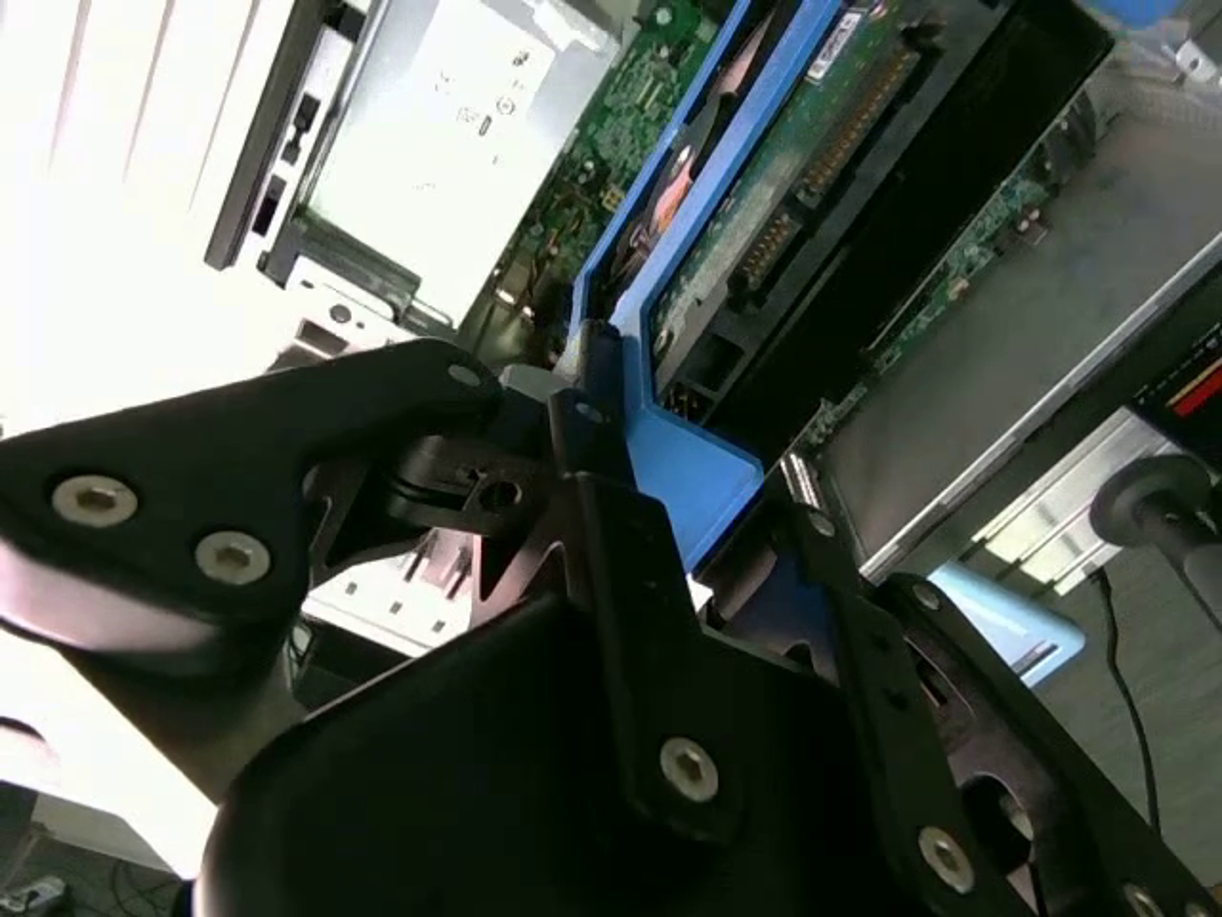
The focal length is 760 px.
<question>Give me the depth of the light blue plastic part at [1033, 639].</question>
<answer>23.6in</answer>
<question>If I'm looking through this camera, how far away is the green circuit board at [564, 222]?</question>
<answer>17.4in</answer>
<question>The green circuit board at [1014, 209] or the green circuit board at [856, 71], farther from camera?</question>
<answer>the green circuit board at [1014, 209]</answer>
